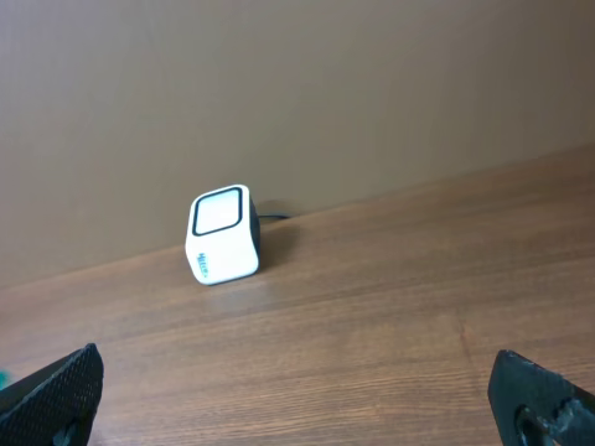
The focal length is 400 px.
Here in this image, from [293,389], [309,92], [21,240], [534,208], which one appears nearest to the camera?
[293,389]

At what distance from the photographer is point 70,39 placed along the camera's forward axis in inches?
21.34

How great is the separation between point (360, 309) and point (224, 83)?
0.358 metres

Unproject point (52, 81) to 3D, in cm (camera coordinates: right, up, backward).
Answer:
(-35.2, 20.4, -57.1)

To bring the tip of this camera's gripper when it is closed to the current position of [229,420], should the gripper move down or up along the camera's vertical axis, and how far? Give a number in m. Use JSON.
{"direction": "down", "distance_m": 0.125}

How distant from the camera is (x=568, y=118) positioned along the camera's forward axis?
21.35 inches

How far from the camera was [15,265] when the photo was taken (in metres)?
0.730

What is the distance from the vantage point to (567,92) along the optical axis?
1.731 ft

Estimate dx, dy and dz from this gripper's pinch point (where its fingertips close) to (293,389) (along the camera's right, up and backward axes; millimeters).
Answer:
(-3, -104, -238)

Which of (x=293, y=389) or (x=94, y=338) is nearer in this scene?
(x=293, y=389)

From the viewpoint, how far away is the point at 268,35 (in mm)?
522

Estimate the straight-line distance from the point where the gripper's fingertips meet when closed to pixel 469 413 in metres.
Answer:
0.229

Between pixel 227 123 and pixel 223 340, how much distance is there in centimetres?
31.3

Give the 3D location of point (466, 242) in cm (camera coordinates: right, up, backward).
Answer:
(18.6, -2.1, -44.2)

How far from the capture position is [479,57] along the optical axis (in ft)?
1.694

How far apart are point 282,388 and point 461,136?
16.65 inches

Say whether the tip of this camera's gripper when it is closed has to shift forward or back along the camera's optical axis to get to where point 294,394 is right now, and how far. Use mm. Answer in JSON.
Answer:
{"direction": "forward", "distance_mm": 234}

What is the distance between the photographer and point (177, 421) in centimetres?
33.9

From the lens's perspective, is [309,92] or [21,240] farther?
[21,240]

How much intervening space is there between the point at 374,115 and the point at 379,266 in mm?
228

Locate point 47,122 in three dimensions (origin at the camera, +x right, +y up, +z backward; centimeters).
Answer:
(-37.7, 15.3, -60.0)

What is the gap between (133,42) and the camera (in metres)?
0.539

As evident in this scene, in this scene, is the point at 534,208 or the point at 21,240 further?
the point at 21,240

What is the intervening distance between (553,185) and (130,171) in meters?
0.593

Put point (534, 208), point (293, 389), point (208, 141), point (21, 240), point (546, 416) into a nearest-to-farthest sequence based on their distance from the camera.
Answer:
1. point (546, 416)
2. point (293, 389)
3. point (534, 208)
4. point (208, 141)
5. point (21, 240)

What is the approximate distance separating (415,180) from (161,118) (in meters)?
0.385

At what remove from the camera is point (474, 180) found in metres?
0.564
